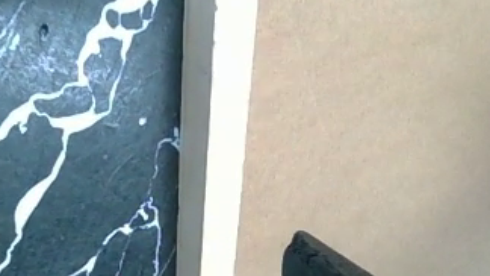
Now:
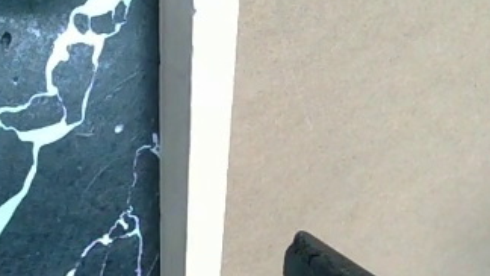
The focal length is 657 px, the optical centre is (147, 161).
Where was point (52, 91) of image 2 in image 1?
[83, 81]
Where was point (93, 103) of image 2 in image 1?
[119, 95]
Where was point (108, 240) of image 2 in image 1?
[128, 229]
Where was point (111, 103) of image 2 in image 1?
[136, 96]
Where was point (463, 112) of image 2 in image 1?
[469, 123]
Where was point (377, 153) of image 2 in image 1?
[386, 158]
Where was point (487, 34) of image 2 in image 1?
out of view
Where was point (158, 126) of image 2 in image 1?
[179, 120]
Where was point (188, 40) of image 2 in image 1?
[210, 35]
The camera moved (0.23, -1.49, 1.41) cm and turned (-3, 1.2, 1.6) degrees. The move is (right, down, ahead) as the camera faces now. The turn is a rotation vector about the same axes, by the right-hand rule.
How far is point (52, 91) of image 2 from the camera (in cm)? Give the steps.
In image 1: (83, 81)
Lens distortion: small
With the camera's turn undone = (83, 81) rotated by (3, -1.2, -1.6) degrees = (66, 48)
Disparity in y = 48 - 91 = -43 px
Pixels from centre = 48 - 161 = -113 px
Depth = (focal length × move down - pixels from centre × move ahead) / disparity = (657 × (-1.49) - (-113) × 1.41) / (-43) = (-978.93 - (-159.33)) / (-43) = -819.6 / (-43) = 19.1 cm
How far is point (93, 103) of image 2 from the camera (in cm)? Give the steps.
In image 1: (119, 95)
Lens distortion: small
With the camera's turn undone = (119, 95) rotated by (3, -1.2, -1.6) degrees = (103, 61)
Disparity in y = 61 - 103 = -42 px
Pixels from centre = 61 - 161 = -100 px
Depth = (focal length × move down - pixels from centre × move ahead) / disparity = (657 × (-1.49) - (-100) × 1.41) / (-42) = (-978.93 - (-141)) / (-42) = -837.93 / (-42) = 20.0 cm
